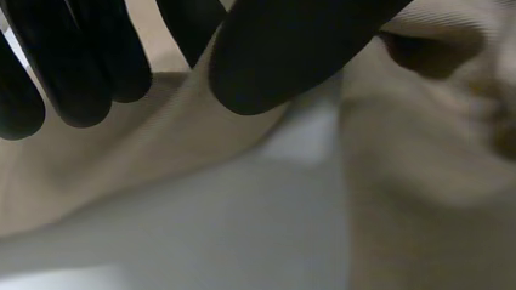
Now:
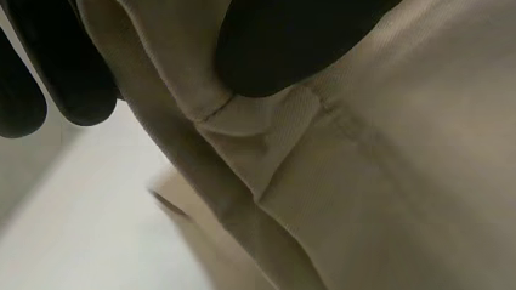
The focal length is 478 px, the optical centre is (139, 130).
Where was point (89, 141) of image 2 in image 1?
out of view
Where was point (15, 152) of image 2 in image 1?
out of view
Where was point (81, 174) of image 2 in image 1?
out of view
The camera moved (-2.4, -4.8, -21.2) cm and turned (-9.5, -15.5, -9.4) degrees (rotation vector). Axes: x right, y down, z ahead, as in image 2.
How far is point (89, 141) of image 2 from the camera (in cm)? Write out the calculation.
Match in image 1: out of view, so can't triangulate
Estimated depth ≈ 68.6 cm
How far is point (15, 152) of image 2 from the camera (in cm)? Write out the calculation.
Match in image 1: out of view, so can't triangulate
Estimated depth ≈ 69.3 cm
